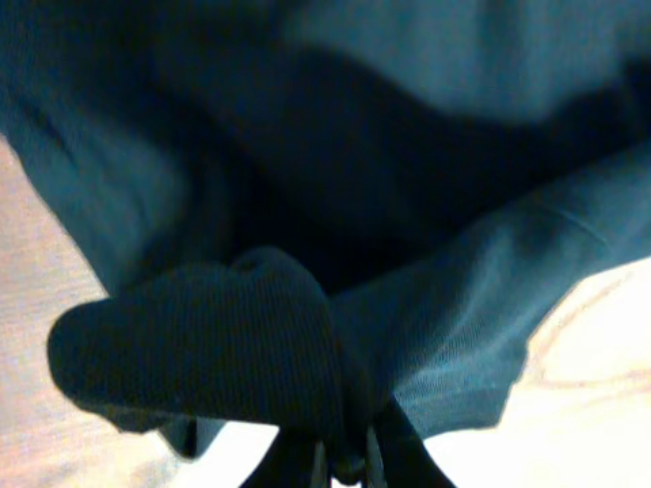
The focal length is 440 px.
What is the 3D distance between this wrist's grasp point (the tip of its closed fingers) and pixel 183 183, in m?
0.10

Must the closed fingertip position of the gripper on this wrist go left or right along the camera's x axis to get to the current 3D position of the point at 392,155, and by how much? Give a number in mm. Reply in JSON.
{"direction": "right", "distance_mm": 23}

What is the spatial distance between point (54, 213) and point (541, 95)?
7.75 inches

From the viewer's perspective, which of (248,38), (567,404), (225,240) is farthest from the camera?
(567,404)

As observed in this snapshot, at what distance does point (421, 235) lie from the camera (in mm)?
184

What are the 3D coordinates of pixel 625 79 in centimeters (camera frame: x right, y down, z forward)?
(13.3, -7.3, 18.8)

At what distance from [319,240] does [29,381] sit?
128mm

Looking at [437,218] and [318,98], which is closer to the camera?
[318,98]

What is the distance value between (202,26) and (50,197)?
0.08 metres

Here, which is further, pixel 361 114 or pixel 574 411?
pixel 574 411

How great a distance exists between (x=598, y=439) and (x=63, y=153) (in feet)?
1.07

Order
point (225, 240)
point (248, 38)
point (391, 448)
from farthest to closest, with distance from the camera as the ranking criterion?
point (225, 240) > point (248, 38) > point (391, 448)

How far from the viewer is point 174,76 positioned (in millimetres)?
147

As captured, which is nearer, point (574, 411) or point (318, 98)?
point (318, 98)

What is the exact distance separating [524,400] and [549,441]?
0.04 metres

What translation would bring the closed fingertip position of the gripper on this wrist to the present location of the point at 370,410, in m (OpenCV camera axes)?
(0.004, -0.005, -0.020)

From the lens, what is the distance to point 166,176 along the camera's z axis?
0.16 m

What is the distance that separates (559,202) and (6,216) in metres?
0.21

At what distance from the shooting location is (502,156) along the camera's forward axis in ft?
0.62

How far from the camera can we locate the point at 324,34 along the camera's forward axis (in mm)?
153

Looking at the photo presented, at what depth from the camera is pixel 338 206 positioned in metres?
0.17

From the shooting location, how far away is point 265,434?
0.21 metres

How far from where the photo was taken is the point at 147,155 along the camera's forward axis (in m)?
0.15

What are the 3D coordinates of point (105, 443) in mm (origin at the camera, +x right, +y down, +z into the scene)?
(-95, 86, 193)

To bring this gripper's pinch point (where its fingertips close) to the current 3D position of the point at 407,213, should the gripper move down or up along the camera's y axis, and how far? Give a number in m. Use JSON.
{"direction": "up", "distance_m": 0.046}

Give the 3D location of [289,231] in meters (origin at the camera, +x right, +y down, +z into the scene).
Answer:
(-0.014, -0.005, 0.174)

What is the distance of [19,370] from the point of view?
177mm
